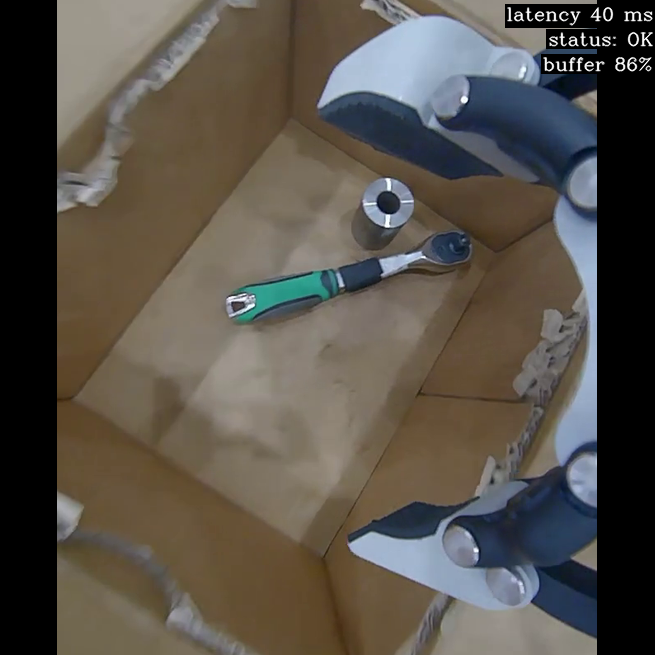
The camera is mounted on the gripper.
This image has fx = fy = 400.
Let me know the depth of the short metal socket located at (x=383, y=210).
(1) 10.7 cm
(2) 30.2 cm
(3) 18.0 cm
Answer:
(2) 30.2 cm
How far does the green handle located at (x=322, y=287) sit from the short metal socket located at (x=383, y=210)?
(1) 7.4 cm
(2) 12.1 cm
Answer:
(1) 7.4 cm
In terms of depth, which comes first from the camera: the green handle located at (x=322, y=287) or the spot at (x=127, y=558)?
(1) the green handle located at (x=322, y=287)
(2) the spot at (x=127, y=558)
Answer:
(2) the spot at (x=127, y=558)
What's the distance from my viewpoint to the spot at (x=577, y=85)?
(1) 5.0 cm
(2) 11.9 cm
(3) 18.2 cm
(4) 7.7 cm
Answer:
(4) 7.7 cm
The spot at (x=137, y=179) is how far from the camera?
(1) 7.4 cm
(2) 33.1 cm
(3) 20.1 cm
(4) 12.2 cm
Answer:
(3) 20.1 cm
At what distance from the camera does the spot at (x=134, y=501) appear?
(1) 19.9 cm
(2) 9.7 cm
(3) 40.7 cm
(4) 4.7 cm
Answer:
(1) 19.9 cm
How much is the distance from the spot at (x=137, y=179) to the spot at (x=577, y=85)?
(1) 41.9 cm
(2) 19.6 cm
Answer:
(2) 19.6 cm
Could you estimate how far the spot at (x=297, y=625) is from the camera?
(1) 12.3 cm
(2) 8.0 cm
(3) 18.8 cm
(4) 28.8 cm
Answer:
(3) 18.8 cm
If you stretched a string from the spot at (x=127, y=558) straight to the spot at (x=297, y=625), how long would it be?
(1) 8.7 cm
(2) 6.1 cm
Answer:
(1) 8.7 cm
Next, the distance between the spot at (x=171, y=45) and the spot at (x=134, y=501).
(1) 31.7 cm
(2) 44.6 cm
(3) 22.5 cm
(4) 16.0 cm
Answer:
(3) 22.5 cm
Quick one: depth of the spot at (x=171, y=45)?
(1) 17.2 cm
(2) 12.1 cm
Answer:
(1) 17.2 cm
